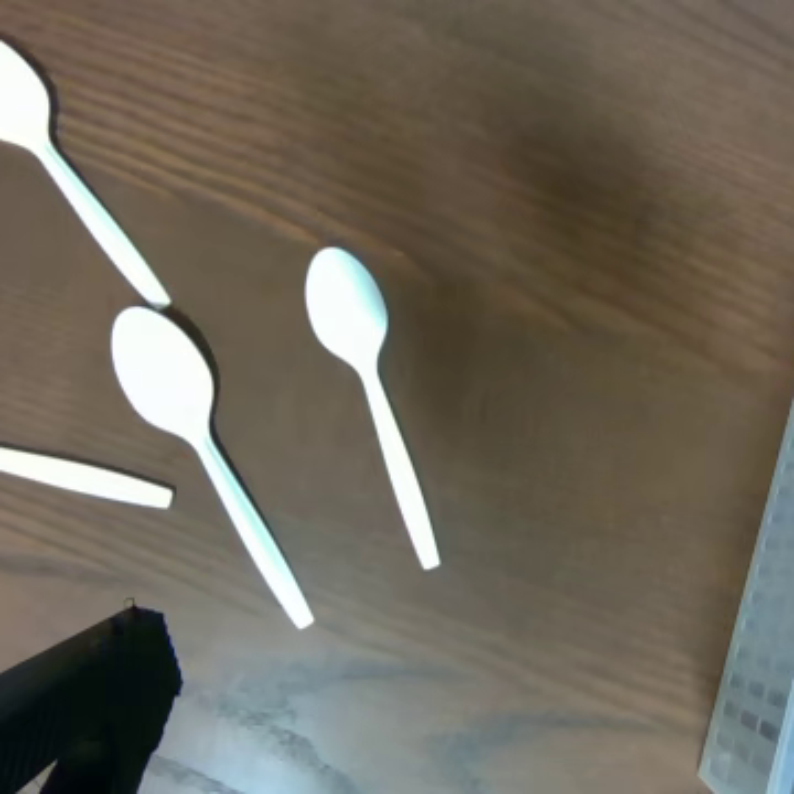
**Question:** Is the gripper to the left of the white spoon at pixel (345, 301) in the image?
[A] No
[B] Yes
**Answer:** [A] No

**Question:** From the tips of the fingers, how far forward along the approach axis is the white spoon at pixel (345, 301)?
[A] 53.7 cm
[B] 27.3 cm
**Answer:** [B] 27.3 cm

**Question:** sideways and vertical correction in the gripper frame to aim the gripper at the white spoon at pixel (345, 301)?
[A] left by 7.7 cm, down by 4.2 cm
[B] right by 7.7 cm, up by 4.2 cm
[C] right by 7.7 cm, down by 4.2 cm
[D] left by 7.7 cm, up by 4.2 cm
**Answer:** [A] left by 7.7 cm, down by 4.2 cm

